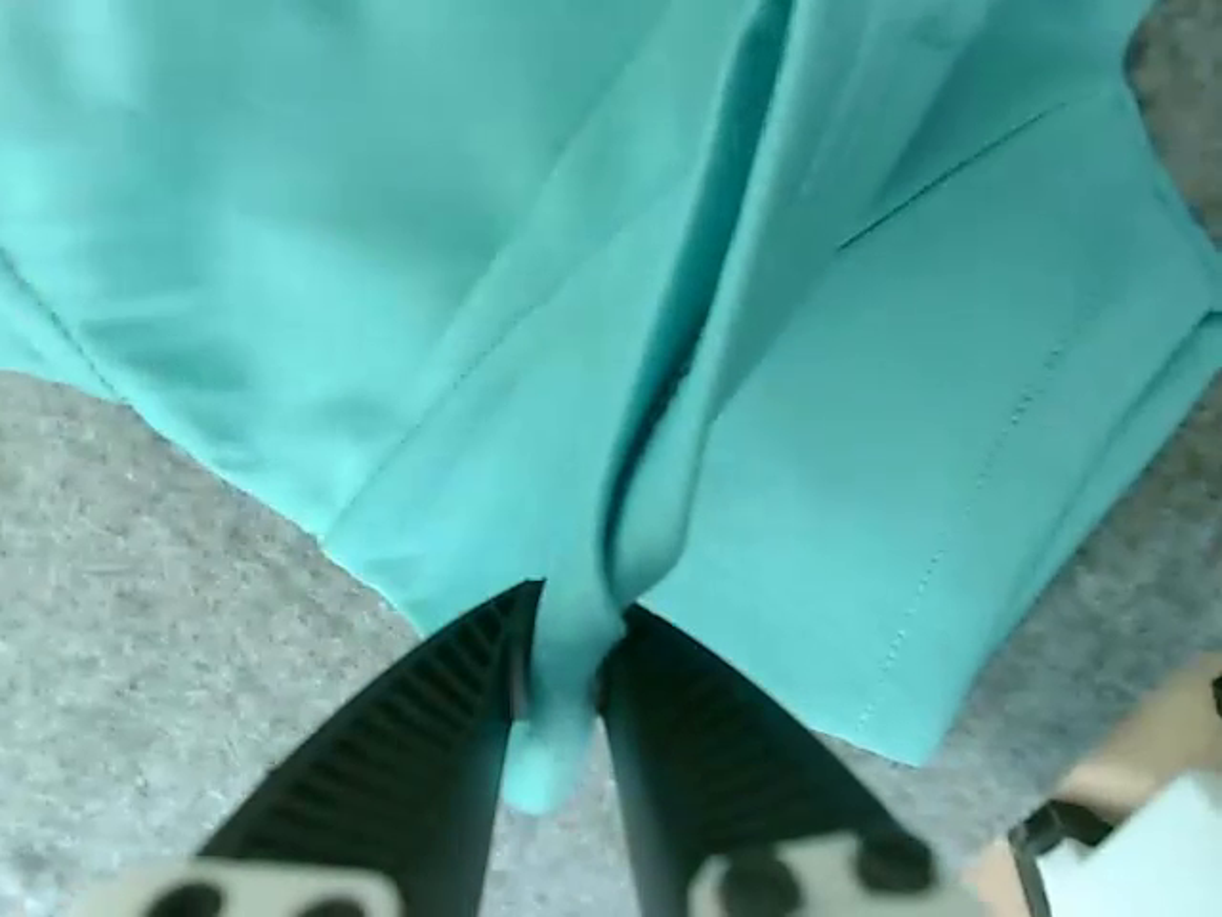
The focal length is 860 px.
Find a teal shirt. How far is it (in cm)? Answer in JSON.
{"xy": [802, 287], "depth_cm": 15.8}
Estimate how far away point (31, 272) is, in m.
0.166
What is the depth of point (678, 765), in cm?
9.6
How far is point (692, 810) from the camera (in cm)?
8.8
